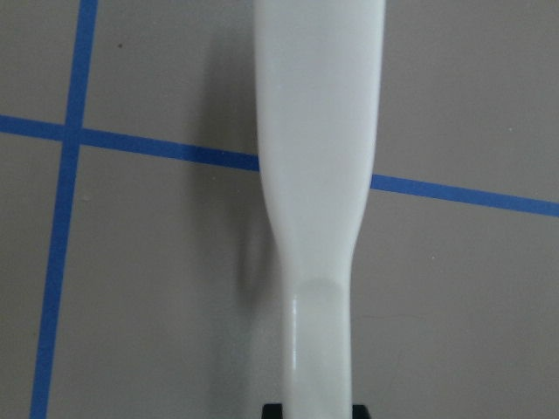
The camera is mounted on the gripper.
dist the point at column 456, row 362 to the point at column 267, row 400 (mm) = 140
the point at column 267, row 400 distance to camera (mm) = 277
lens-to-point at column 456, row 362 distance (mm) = 295
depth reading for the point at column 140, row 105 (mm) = 247
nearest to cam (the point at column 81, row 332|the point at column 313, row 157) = point at column 313, row 157
